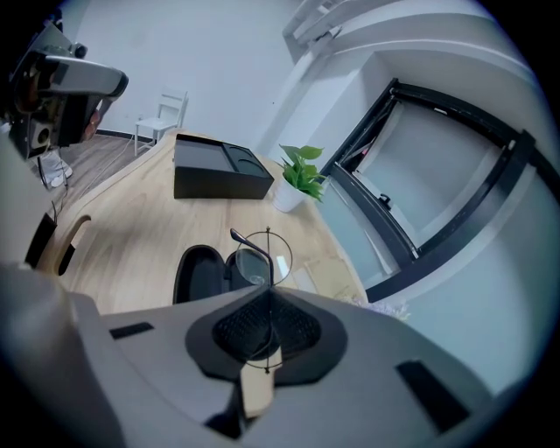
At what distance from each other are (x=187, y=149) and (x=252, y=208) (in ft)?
0.806

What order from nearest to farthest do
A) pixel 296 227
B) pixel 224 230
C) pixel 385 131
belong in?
pixel 224 230 → pixel 296 227 → pixel 385 131

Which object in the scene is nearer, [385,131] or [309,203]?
[309,203]

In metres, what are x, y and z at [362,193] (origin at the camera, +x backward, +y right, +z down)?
(-0.719, 0.535, -0.176)

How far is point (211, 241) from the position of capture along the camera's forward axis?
235 mm

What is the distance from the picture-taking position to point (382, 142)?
73.9cm

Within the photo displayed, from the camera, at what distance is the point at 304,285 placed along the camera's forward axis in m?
0.250

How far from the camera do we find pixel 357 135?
2.552ft

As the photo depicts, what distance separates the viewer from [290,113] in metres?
1.177

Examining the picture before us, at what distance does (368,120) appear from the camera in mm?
690

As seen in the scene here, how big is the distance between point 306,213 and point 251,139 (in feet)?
4.501

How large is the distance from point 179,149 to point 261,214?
285mm

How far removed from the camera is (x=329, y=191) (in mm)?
1019

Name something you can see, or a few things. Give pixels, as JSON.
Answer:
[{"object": "thin round wire-rimmed glasses", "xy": [255, 256]}]

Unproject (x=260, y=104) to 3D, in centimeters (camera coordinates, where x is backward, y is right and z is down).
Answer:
(-115.8, -16.9, -129.1)

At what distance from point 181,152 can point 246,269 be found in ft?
1.052

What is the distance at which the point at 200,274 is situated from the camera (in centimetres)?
18.2

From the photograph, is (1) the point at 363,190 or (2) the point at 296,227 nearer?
(2) the point at 296,227
